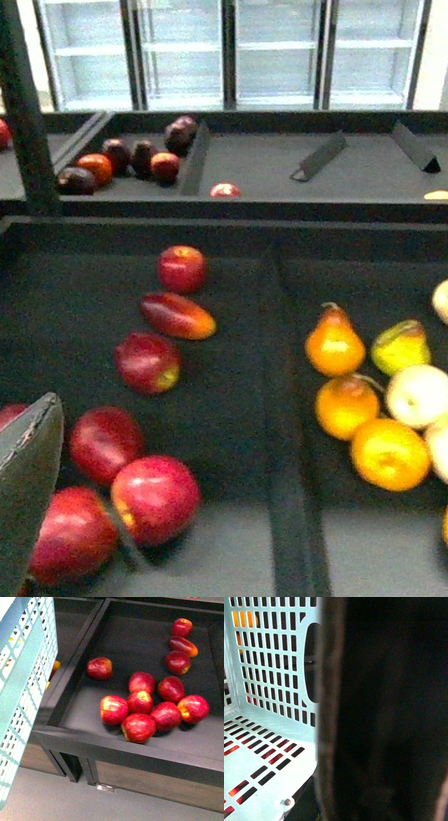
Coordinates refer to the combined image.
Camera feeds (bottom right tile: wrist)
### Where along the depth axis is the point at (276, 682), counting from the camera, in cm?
roughly 28.3 cm

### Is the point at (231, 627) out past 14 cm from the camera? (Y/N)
Y

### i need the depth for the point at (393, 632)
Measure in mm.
roughly 74 mm

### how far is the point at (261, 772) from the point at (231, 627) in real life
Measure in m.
roughly 0.210 m

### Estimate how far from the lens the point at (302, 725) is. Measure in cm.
roughly 28.3 cm

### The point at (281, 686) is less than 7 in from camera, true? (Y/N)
N

